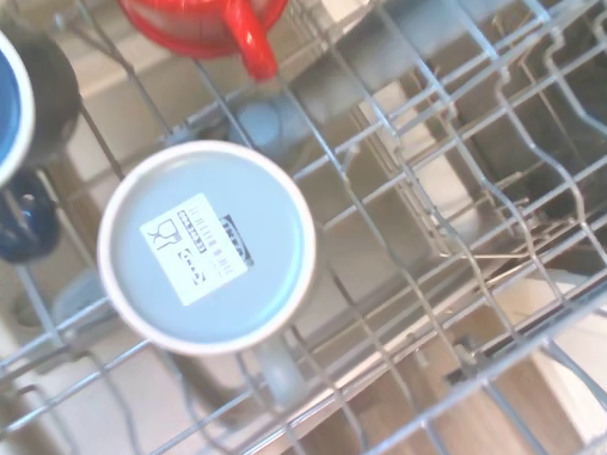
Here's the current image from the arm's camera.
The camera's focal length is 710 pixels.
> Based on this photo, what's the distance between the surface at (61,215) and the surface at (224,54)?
roughly 11.9 cm
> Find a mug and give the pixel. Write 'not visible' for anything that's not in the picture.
(206,245)
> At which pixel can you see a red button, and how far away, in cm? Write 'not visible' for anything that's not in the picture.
not visible
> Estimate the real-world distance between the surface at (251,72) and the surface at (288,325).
Close to 12.2 cm.
